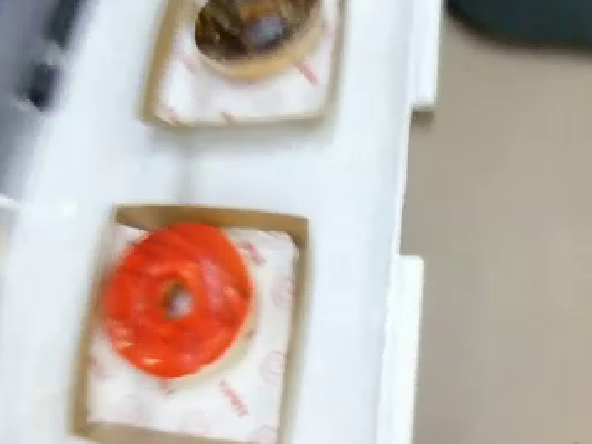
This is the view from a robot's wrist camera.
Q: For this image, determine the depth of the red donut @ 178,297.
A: approx. 0.351 m
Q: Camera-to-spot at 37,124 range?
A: approx. 0.451 m
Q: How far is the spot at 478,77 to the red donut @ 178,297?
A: approx. 0.241 m
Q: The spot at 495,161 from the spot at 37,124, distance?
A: approx. 0.342 m
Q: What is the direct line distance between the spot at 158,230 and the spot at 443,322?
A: approx. 0.176 m
